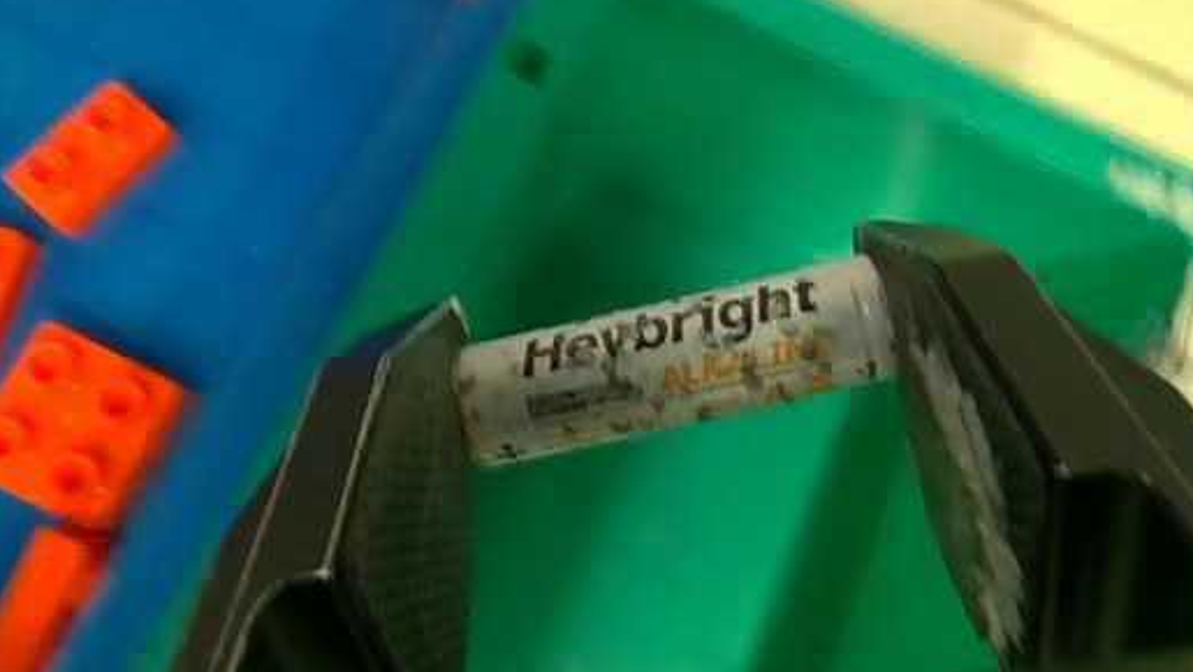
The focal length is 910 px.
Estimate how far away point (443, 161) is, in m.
0.14
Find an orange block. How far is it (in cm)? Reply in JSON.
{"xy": [110, 140], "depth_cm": 18.8}
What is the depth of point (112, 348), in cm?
18.2
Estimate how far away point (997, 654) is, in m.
0.07
